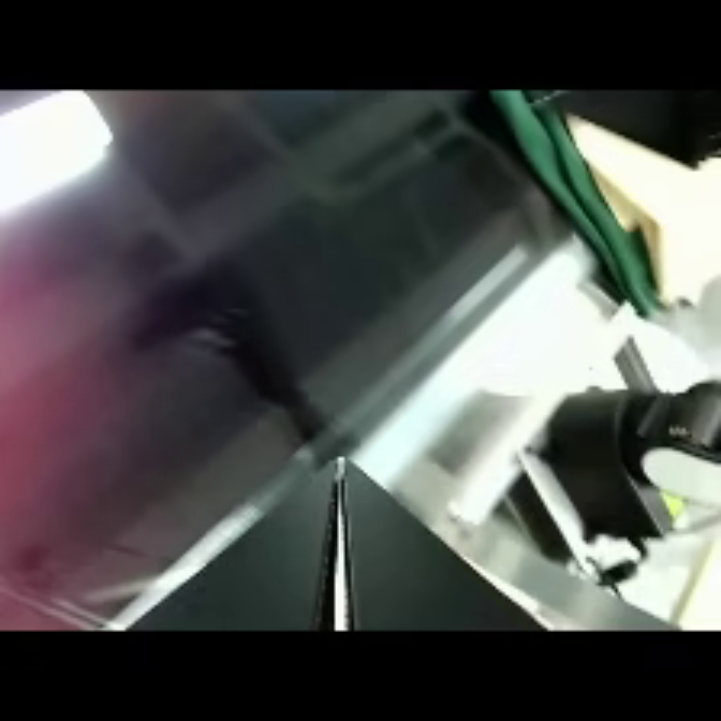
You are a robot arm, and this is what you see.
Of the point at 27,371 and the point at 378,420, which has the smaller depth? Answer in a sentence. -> The point at 27,371 is nearer.
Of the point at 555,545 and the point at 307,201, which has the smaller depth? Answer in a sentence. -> The point at 307,201 is nearer.
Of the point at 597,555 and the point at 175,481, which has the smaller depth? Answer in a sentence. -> The point at 175,481 is nearer.
